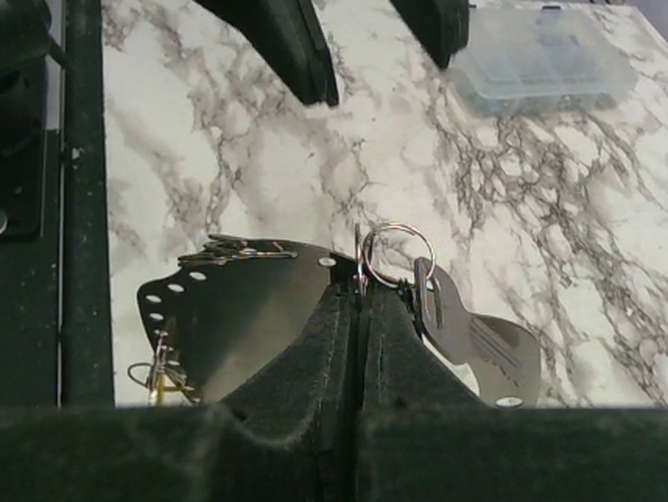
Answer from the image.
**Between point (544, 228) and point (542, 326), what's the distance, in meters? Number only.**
0.104

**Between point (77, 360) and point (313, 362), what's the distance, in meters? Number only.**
0.356

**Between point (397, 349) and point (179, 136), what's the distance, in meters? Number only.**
0.467

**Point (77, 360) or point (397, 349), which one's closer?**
point (397, 349)

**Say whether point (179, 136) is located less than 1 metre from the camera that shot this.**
Yes

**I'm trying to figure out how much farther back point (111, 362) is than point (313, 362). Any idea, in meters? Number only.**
0.316

